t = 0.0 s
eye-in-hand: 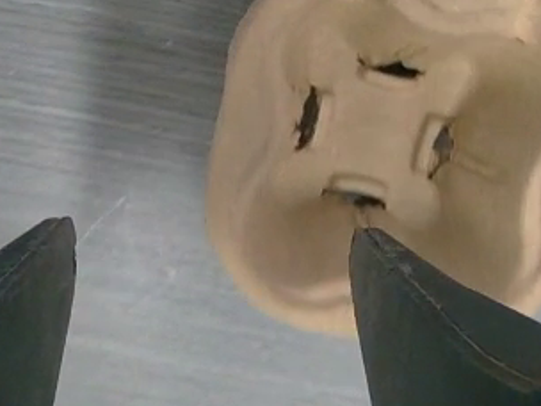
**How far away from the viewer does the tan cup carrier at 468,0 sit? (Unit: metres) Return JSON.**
{"result_m": 0.179}

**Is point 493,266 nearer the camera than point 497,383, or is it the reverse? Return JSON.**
{"result": "point 497,383"}

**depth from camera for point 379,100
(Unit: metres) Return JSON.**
{"result_m": 0.226}

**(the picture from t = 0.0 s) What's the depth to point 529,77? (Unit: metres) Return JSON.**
{"result_m": 0.199}

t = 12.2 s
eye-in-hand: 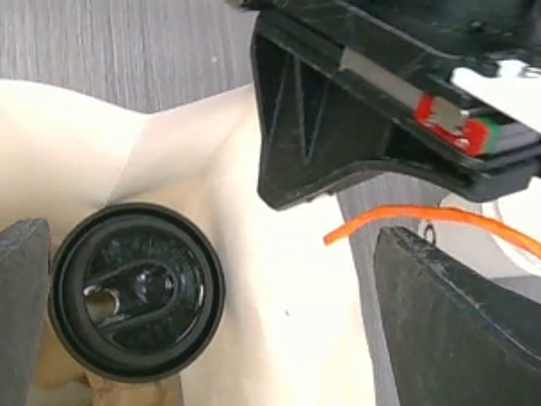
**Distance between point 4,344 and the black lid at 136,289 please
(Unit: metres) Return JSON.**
{"result_m": 0.217}

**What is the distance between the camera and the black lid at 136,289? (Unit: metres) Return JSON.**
{"result_m": 0.334}

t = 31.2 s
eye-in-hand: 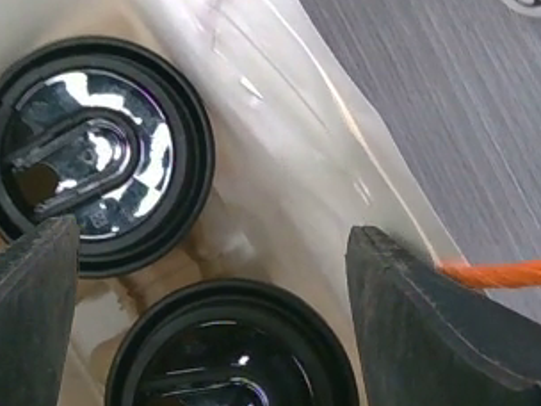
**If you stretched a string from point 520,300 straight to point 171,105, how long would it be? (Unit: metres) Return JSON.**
{"result_m": 0.242}

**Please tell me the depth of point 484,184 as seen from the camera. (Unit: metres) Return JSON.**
{"result_m": 0.397}

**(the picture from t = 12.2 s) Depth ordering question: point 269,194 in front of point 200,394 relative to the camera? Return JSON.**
{"result": true}

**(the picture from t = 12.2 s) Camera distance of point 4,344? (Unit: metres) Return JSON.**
{"result_m": 0.119}

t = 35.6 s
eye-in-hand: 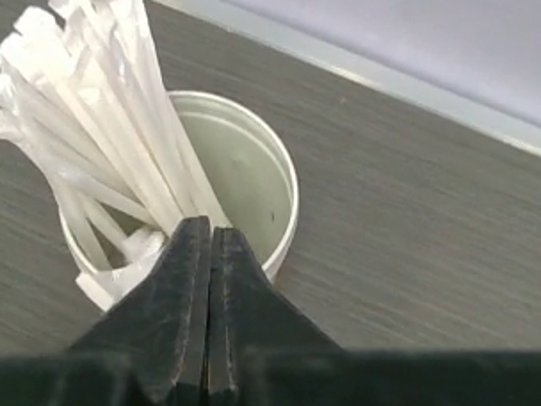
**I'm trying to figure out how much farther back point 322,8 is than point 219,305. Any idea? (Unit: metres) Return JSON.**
{"result_m": 0.432}

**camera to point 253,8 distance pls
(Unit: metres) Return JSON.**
{"result_m": 0.555}

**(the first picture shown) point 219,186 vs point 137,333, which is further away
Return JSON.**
{"result": "point 137,333"}

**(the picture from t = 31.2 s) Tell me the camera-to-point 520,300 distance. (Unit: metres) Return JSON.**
{"result_m": 0.392}

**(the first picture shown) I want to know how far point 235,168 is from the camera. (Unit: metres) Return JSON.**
{"result_m": 0.186}

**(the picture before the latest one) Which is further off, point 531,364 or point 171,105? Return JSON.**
{"result": "point 171,105"}

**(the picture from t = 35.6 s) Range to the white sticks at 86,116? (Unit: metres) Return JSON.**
{"result_m": 0.275}

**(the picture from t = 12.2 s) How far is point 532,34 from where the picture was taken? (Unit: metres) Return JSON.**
{"result_m": 0.185}

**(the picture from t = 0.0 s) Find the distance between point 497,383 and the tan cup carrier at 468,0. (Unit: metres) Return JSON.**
{"result_m": 0.130}

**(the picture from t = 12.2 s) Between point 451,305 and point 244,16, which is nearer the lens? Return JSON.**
{"result": "point 451,305"}

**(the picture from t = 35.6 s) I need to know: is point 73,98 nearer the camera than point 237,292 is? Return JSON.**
{"result": false}

